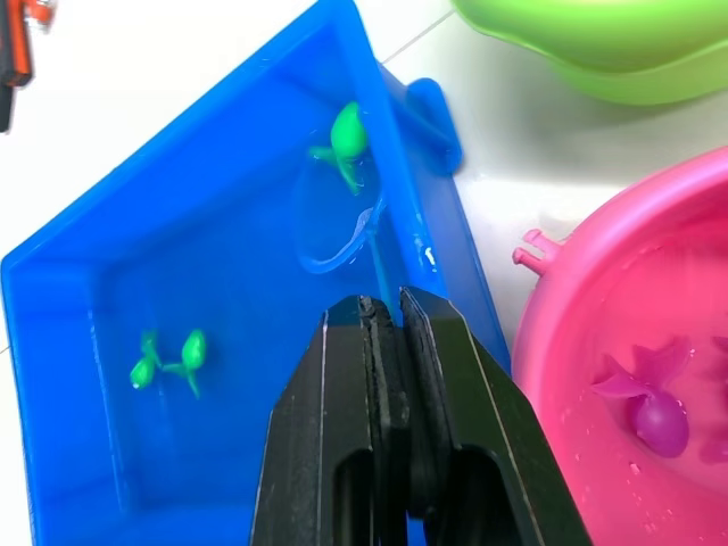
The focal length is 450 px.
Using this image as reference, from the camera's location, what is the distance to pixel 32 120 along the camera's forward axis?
0.46 metres

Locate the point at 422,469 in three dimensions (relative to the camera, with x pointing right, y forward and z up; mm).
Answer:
(8, 61, -28)

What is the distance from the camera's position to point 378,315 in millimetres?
78

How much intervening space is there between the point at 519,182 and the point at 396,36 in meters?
0.10

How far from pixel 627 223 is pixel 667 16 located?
0.161 feet

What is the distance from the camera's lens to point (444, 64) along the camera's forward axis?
0.21 m

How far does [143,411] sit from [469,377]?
0.30 m

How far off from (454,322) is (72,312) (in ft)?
1.04

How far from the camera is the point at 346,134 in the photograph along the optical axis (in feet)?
0.64

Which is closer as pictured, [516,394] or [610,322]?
[516,394]

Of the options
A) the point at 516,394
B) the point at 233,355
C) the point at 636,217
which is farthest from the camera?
the point at 233,355

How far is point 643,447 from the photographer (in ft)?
0.50

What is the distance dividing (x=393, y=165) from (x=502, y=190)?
3.17 inches

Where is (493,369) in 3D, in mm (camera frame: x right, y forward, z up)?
(19, 65, -14)

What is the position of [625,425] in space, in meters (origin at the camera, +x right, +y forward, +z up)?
(0.092, 0.154, -0.055)

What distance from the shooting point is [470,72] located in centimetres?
20.1

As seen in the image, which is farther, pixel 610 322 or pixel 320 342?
pixel 610 322

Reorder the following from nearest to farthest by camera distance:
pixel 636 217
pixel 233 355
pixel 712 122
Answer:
pixel 636 217, pixel 712 122, pixel 233 355

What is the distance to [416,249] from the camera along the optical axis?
12.4cm

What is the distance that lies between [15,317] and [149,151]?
0.16m

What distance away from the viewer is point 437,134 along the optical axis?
0.18 meters

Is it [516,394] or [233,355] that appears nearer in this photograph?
[516,394]

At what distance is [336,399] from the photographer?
61 millimetres
